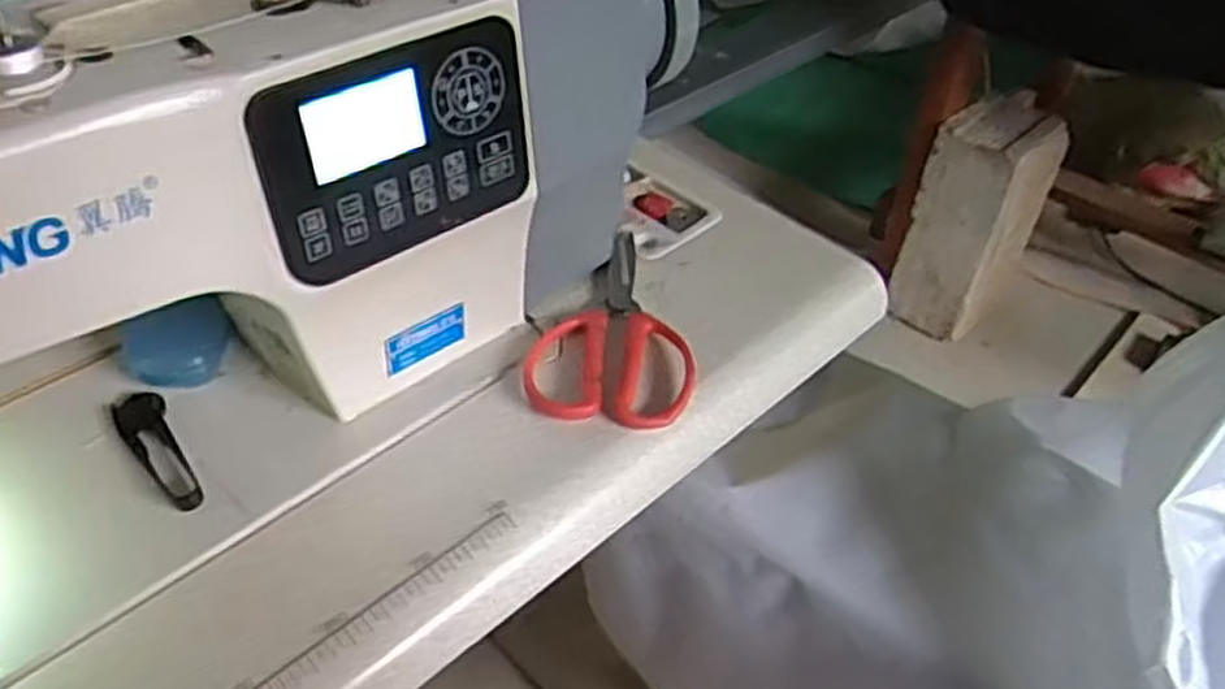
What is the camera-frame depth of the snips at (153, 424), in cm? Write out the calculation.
Edges: (132, 392), (182, 511)
True size parallel to the image plane ~ 7.2 cm
Apparent size = sqrt((182 - 132)**2 + (511 - 392)**2) = 129 px
Focal length ~ 970 px
Distance = focal length * true size / apparent size = 970 * 7.2 / 129 = 54.1 cm
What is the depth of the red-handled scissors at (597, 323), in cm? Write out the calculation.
Edges: (621, 231), (621, 427)
True size parallel to the image plane ~ 12.8 cm
Apparent size = 427 - 231 = 196 px
Distance = focal length * true size / apparent size = 970 * 12.8 / 196 = 63.3 cm
